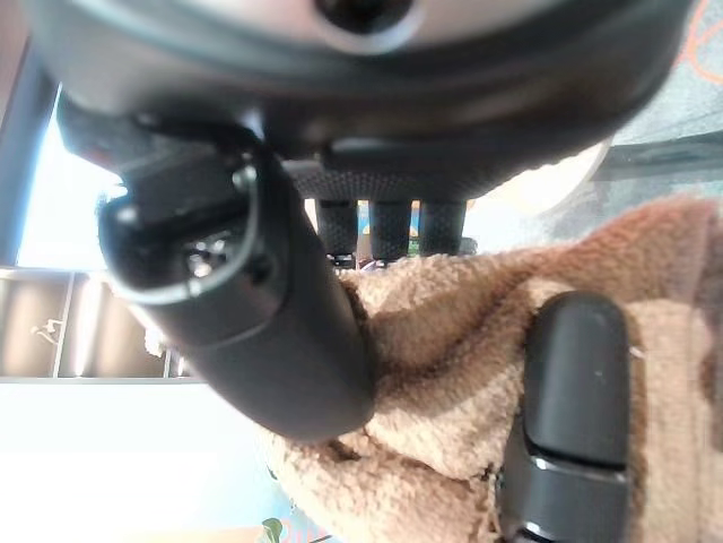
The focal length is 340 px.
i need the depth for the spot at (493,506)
0.084 m, roughly.
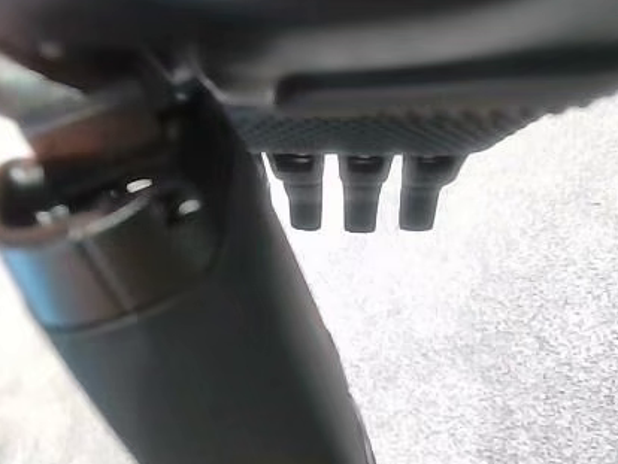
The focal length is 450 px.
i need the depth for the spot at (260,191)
0.062 m, roughly.
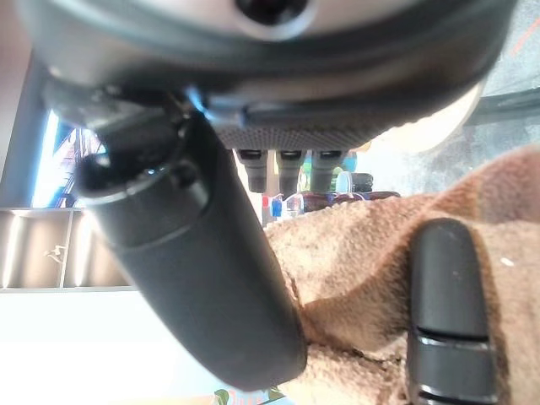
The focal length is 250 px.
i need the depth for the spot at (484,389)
0.068 m, roughly.
